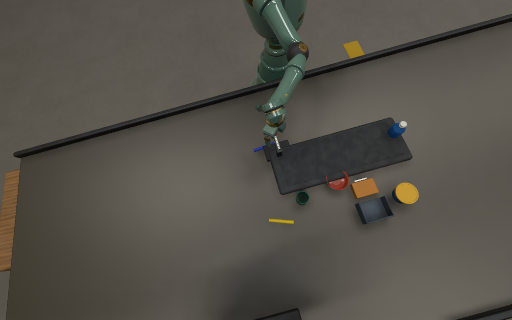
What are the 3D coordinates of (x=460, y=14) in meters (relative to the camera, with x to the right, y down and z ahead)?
(2.108, -1.500, 2.395)

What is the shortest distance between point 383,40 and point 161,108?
2.369 meters

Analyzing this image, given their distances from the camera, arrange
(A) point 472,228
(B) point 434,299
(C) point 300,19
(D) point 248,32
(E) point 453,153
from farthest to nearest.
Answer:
(D) point 248,32
(C) point 300,19
(E) point 453,153
(A) point 472,228
(B) point 434,299

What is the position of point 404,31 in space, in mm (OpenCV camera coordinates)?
(1527, -1322, 2390)

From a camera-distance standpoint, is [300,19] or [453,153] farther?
[300,19]

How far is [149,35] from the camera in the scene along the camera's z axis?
2.698 metres

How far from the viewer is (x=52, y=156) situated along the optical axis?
127.8 cm

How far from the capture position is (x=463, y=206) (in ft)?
3.308

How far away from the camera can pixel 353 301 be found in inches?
36.71

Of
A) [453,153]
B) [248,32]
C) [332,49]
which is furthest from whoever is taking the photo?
[248,32]

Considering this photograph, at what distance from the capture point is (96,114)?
2406 millimetres

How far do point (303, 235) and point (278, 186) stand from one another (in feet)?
0.795

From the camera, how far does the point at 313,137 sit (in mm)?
1174

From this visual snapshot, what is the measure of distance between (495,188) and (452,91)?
50.5cm

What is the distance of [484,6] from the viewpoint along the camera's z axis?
7.872 feet

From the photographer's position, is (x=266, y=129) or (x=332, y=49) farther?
(x=332, y=49)

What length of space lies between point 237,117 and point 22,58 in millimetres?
3230

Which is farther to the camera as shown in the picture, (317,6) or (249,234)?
(317,6)

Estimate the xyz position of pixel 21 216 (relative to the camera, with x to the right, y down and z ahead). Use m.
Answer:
(-1.191, 0.287, 1.180)

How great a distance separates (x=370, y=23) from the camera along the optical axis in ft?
8.079

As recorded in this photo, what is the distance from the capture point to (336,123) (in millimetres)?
1187

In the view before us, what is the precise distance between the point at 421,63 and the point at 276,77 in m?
0.844

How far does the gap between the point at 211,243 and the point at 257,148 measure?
0.497 m
